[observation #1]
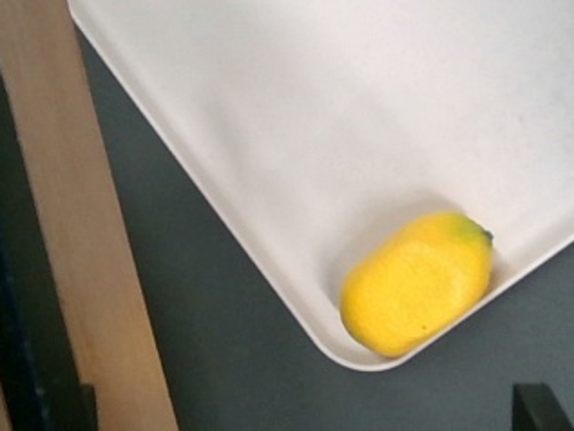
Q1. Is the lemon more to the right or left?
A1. Right

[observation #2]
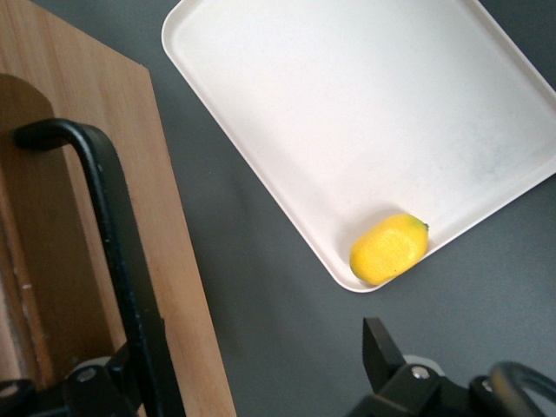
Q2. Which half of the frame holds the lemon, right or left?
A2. Right

